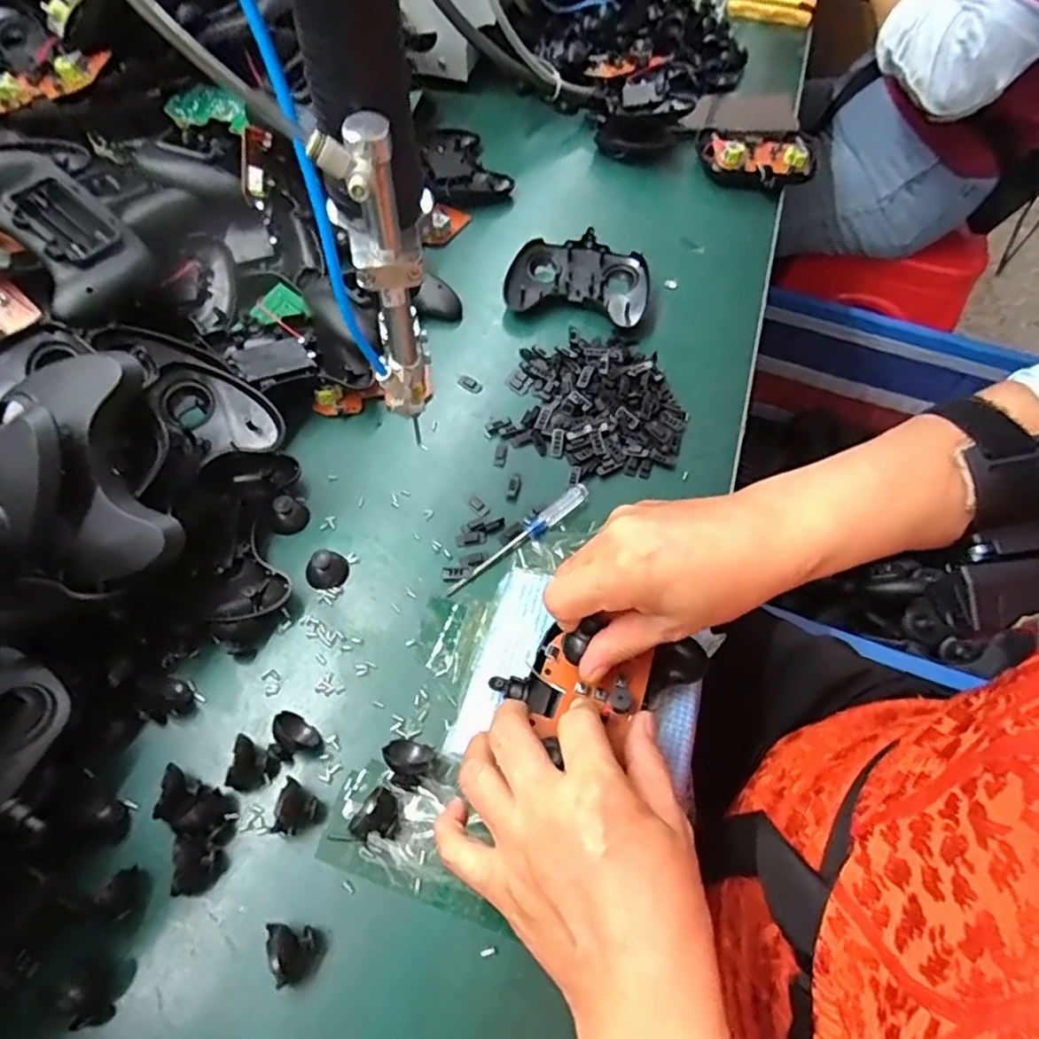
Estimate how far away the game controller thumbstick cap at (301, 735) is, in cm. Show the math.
Edge pixels: (272, 737), (322, 737)
Actual size across the view ~ 2.7 cm
Size in the image = 322 - 272 = 50 px
Focal length ~ 620 px
Depth = focal length * actual size / size in the image = 620 * 2.7 / 50 = 33.5 cm
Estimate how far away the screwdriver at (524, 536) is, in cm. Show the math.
Edge pixels: (449, 597), (586, 486)
Actual size across the view ~ 11.7 cm
Size in the image = sqrt((586 - 449)**2 + (597 - 486)**2) = 176 px
Depth = focal length * actual size / size in the image = 620 * 11.7 / 176 = 41.2 cm
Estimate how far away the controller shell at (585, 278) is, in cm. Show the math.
Edge pixels: (507, 270), (650, 290)
Actual size across the view ~ 12.6 cm
Size in the image = sqrt((650 - 507)**2 + (290 - 270)**2) = 144 px
Depth = focal length * actual size / size in the image = 620 * 12.6 / 144 = 54.2 cm
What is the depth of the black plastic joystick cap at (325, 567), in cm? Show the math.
Edge pixels: (305, 570), (349, 570)
Actual size across the view ~ 2.8 cm
Size in the image = 349 - 305 = 44 px
Depth = focal length * actual size / size in the image = 620 * 2.8 / 44 = 39.5 cm
